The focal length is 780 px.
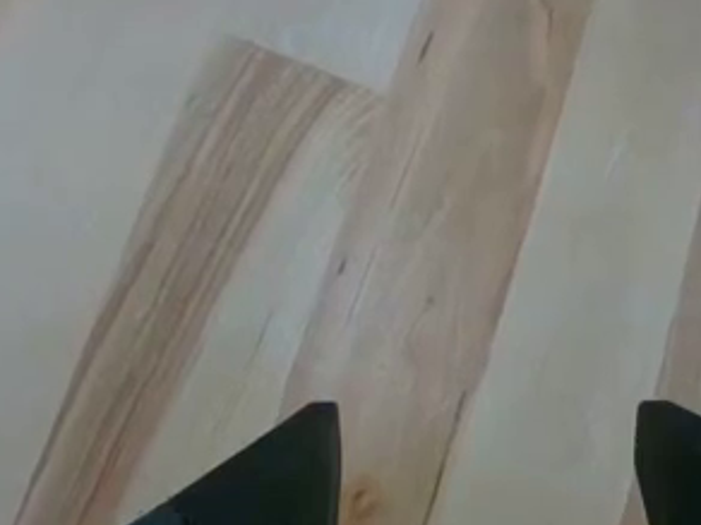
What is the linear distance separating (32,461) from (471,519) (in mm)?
97

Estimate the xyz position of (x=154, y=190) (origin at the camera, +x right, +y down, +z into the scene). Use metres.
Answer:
(-0.044, -0.016, 0.182)

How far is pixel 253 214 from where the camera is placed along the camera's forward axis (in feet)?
0.603

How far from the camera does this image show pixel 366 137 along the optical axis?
7.51 inches

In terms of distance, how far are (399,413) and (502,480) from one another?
0.097 ft

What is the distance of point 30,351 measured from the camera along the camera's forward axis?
0.173 meters

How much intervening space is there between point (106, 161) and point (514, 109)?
0.099m

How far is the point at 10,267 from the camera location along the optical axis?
6.90 inches

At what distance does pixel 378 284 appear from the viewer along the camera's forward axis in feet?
0.605

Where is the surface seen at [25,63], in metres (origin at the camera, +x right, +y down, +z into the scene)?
(-0.073, -0.045, 0.184)

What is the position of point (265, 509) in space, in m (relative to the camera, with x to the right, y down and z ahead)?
(-0.008, 0.023, 0.072)

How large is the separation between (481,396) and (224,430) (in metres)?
0.060

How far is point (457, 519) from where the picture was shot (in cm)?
17.6

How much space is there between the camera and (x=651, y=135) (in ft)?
0.658

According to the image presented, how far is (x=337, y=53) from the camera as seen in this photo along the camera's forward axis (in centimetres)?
19.4

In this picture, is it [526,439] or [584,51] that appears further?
[584,51]

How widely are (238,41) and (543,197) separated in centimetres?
8.3

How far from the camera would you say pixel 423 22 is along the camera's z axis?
198mm

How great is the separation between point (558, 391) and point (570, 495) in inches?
0.98
